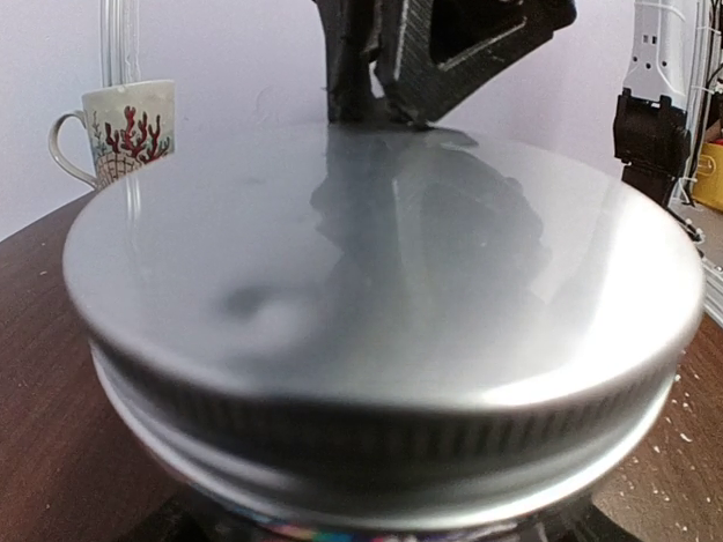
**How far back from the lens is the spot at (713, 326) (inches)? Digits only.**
7.9

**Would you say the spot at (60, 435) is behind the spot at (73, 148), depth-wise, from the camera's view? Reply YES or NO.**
NO.

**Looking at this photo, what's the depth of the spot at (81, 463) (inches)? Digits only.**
4.5

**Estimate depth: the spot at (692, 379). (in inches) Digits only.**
6.2

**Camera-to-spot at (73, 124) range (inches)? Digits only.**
18.1

